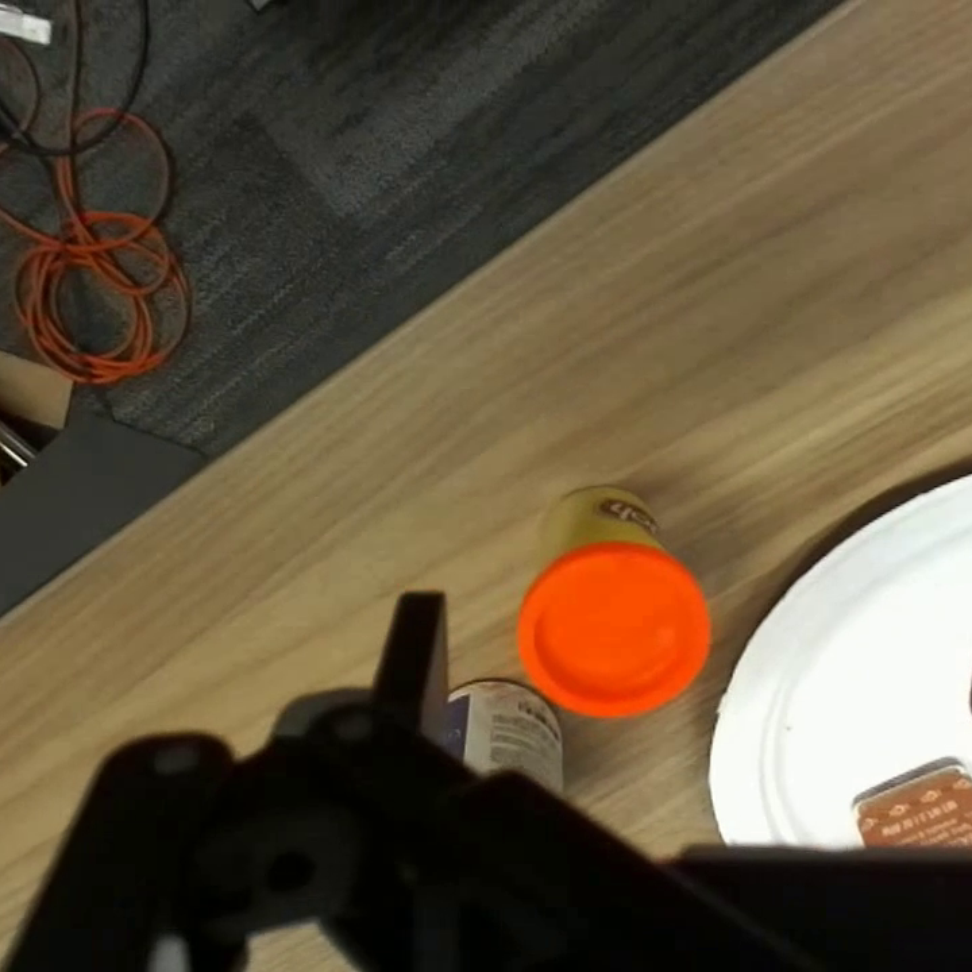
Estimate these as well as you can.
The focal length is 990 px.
Assuming the axes x right, y down, z forward, what is the location of the orange lid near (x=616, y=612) in m relative to the camera?
0.023, 0.032, 0.259

